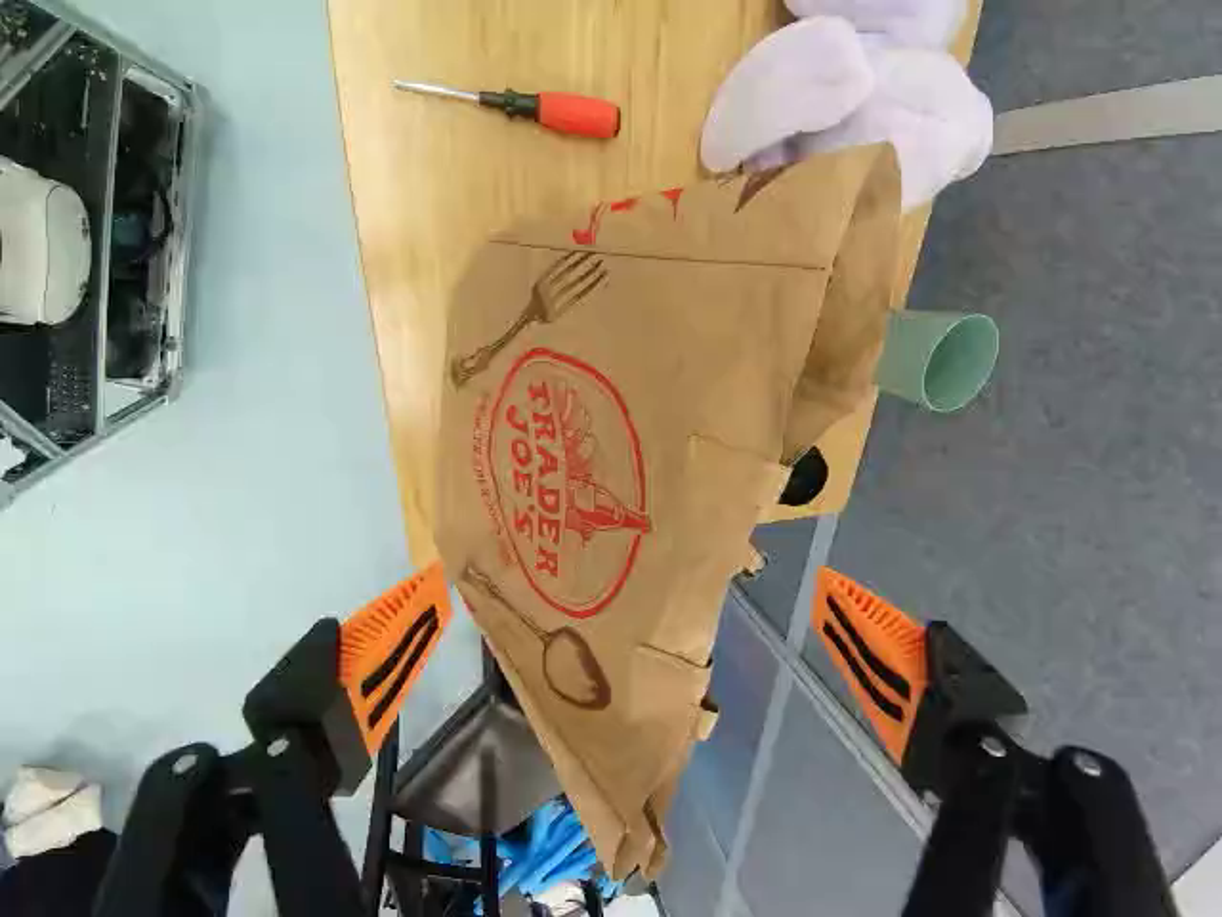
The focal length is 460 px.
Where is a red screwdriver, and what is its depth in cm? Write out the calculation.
Pixel: (583, 115)
Edge pixels: (393, 84), (619, 122)
Size in pixels = √((619 - 393)² + (122 - 84)²) = 229 px
True size ≈ 17.2 cm
Distance from the camera = focal length × true size / size in pixels = 460 × 17.2 / 229 = 34.6 cm
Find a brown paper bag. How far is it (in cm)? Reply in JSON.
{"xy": [652, 348], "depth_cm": 22.7}
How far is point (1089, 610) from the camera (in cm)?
44.8
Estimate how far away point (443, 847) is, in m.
1.708
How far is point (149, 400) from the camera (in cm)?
81.7
